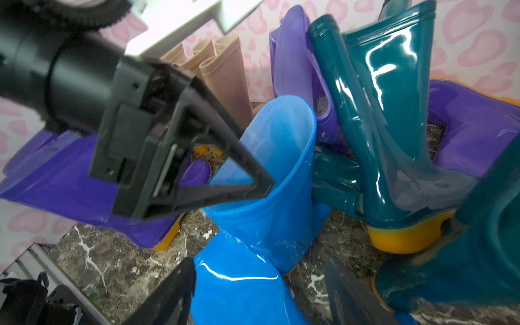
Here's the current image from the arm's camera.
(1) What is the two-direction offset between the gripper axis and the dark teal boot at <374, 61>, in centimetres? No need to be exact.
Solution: 16 centimeters to the right, 9 centimeters up
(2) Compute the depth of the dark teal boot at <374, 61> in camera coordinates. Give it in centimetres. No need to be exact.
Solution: 25 centimeters
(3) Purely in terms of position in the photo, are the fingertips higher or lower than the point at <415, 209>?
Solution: lower
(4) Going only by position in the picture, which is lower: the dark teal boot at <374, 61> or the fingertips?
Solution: the fingertips
